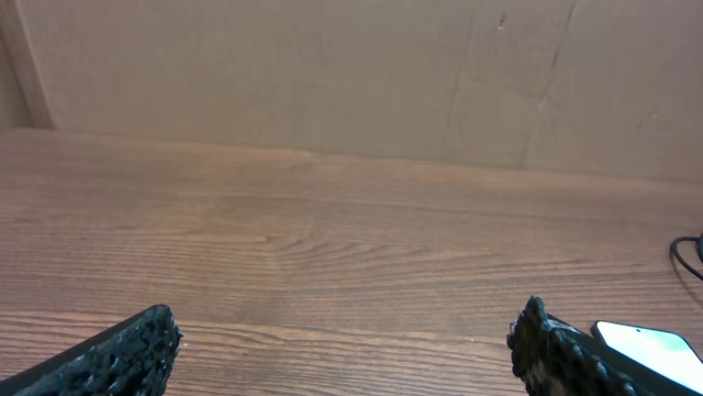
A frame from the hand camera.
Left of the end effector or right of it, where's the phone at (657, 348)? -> right
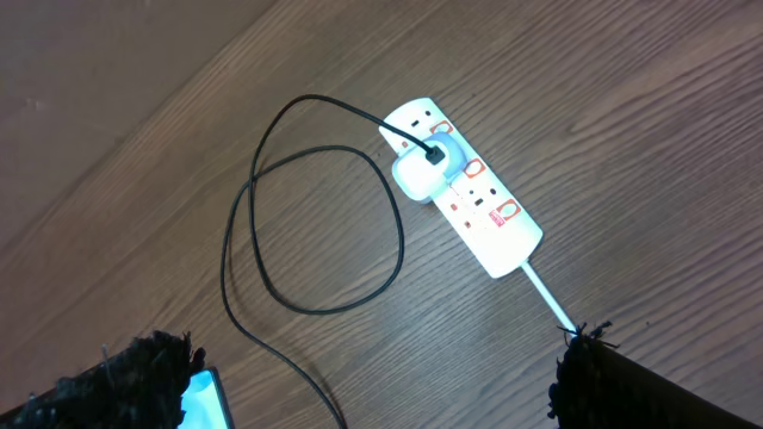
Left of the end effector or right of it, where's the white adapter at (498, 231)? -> right
